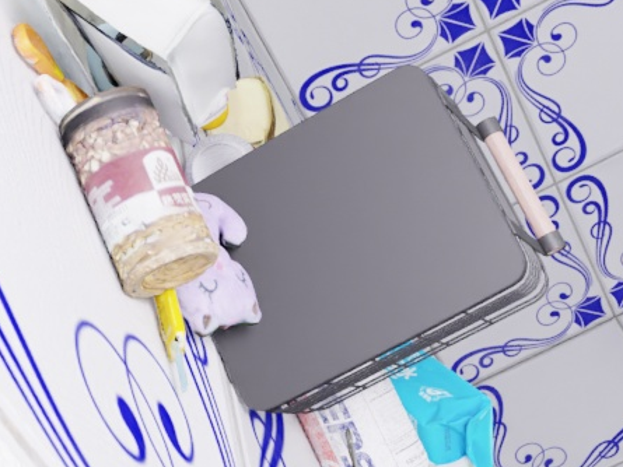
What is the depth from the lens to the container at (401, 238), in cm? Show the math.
Edges: (212, 340), (529, 182)
Real span across the line of sight ≈ 24.6 cm
Span in the image = √((529 - 212)² + (340 - 182)²) = 354 px
Focal length ≈ 1280 px
Depth = focal length × real span / span in the image = 1280 × 24.6 / 354 = 88.9 cm
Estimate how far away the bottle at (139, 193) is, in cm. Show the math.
Edges: (90, 96), (177, 288)
Real span across the line of sight ≈ 11.6 cm
Span in the image = √((177 - 90)² + (288 - 96)²) = 211 px
Depth = focal length × real span / span in the image = 1280 × 11.6 / 211 = 70.4 cm
